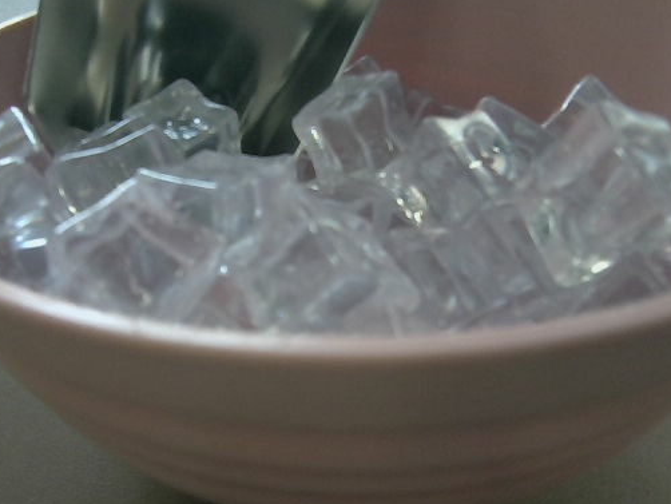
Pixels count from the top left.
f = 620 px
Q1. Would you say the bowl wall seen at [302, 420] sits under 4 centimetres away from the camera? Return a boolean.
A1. false

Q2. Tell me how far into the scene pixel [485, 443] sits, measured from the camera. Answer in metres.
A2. about 0.091 metres

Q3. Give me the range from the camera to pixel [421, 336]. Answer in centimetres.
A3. about 7.4 centimetres

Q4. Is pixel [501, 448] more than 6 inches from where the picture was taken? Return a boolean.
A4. false

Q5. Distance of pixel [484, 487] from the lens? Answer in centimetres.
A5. about 10.4 centimetres

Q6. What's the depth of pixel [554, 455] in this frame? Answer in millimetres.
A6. about 100 millimetres

